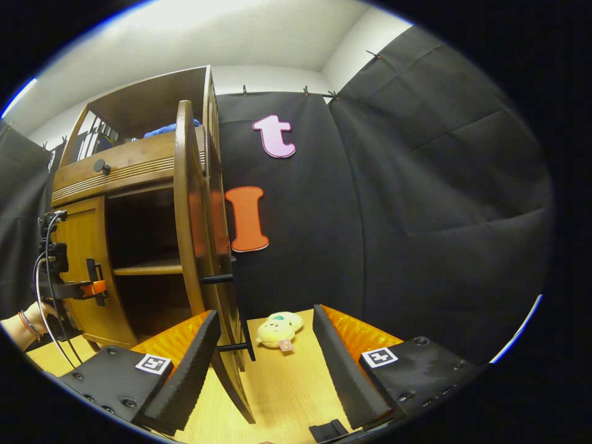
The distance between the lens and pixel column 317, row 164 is 0.851 m.
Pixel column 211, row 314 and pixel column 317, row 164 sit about 0.834 m from each other.
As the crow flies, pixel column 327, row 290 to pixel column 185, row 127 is 0.790 m.
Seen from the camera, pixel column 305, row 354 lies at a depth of 0.423 m.
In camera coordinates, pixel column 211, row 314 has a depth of 0.122 m.
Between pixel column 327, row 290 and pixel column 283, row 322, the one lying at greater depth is pixel column 327, row 290.
